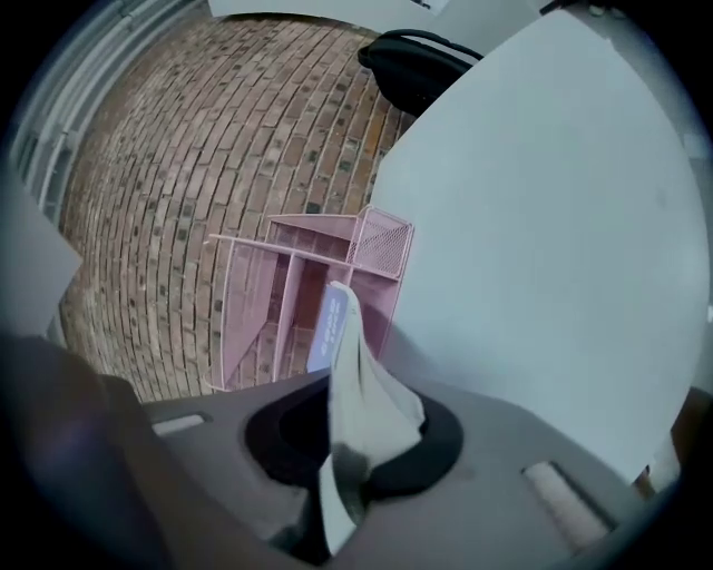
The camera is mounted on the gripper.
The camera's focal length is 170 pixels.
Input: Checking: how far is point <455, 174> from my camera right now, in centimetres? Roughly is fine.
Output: 17 cm
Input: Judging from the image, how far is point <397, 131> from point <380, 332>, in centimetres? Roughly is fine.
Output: 71 cm
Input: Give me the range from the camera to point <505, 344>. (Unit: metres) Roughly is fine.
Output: 0.10 m
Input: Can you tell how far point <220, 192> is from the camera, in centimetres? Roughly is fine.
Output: 40 cm
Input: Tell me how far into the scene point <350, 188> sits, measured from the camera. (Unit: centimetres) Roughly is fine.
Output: 50 cm
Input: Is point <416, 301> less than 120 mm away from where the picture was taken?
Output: no
